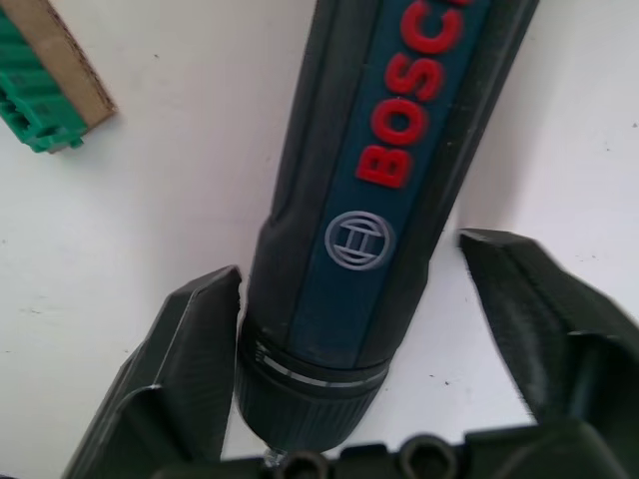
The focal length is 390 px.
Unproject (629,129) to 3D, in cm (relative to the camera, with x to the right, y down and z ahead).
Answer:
(7.5, -2.5, 9.3)

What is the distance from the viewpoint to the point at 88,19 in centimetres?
10.0

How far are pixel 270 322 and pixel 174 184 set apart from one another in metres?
0.052

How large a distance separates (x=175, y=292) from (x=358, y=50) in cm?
6.0

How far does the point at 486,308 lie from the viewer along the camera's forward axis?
0.090 m

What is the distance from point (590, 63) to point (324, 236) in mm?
74

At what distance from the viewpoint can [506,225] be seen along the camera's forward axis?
10.6cm

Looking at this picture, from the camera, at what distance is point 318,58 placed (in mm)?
69

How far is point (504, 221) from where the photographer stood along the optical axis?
105 mm

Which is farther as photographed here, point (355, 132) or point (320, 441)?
point (320, 441)

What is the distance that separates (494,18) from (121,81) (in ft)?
0.301

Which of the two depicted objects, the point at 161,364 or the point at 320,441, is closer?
the point at 161,364

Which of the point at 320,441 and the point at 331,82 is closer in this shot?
the point at 331,82

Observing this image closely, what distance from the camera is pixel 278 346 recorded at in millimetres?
87

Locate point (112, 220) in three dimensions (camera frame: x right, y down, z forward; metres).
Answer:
(-0.063, -0.005, 0.120)

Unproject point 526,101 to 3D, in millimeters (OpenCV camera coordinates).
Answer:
(50, -32, 93)

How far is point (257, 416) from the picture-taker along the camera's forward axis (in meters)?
0.098

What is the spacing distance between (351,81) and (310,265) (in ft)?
0.115

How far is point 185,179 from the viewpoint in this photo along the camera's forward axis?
110 mm

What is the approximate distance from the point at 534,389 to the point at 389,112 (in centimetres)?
5.7

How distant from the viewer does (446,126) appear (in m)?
0.067
